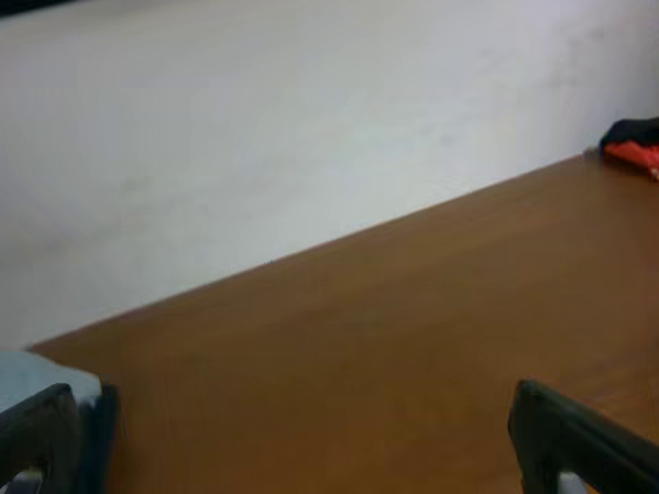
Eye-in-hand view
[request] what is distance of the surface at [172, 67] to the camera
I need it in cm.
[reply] The camera is 52.3 centimeters from the surface at [172, 67].
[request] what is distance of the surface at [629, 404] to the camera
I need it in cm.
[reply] The camera is 34.9 centimeters from the surface at [629, 404].
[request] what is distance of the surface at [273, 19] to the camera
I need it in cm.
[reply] The camera is 54.3 centimeters from the surface at [273, 19].
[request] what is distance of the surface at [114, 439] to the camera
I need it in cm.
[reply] The camera is 40.3 centimeters from the surface at [114, 439].
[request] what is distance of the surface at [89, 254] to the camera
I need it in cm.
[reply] The camera is 57.1 centimeters from the surface at [89, 254].
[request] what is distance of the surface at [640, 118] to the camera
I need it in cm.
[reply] The camera is 80.5 centimeters from the surface at [640, 118].
